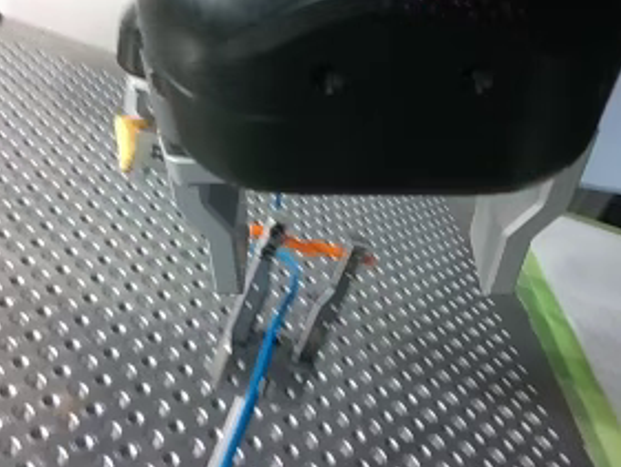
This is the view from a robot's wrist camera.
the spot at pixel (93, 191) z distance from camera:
48.5 centimeters
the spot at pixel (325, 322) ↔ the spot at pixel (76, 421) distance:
16.5 centimeters
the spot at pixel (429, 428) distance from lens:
39.8 centimeters
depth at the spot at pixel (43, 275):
39.5 centimeters
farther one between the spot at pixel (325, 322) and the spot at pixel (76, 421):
the spot at pixel (76, 421)
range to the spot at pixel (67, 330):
36.1 centimeters
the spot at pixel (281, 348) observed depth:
21.5 centimeters
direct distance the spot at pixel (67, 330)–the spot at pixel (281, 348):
19.0 centimeters
